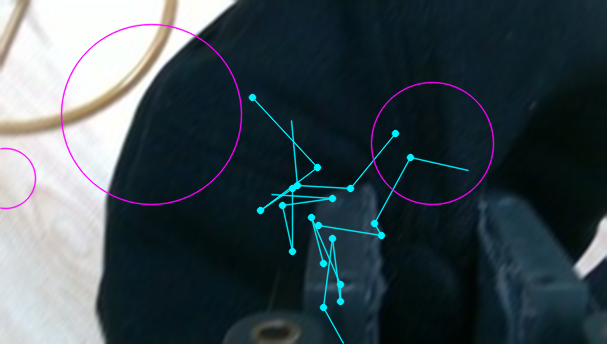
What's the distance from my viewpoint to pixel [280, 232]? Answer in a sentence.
In camera coordinates, pixel [280, 232] has a depth of 12 centimetres.
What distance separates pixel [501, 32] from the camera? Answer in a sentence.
Pixel [501, 32] has a depth from the camera of 11 centimetres.
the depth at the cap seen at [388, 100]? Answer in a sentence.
Seen from the camera, the cap seen at [388, 100] lies at a depth of 11 centimetres.
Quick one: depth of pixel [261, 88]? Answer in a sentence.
The range from the camera to pixel [261, 88] is 12 centimetres.
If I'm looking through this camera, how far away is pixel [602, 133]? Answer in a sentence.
In camera coordinates, pixel [602, 133] has a depth of 14 centimetres.
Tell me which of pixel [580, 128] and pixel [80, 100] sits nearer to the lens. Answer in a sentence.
When pixel [580, 128] and pixel [80, 100] are compared by distance to the camera, the closer is pixel [580, 128].
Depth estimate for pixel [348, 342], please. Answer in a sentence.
From where the picture was taken, pixel [348, 342] is about 8 centimetres away.
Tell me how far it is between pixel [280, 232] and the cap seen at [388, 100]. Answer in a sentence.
The straight-line distance between pixel [280, 232] and the cap seen at [388, 100] is 3 centimetres.
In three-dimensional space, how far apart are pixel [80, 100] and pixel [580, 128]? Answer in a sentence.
distance from pixel [80, 100] to pixel [580, 128] is roughly 27 centimetres
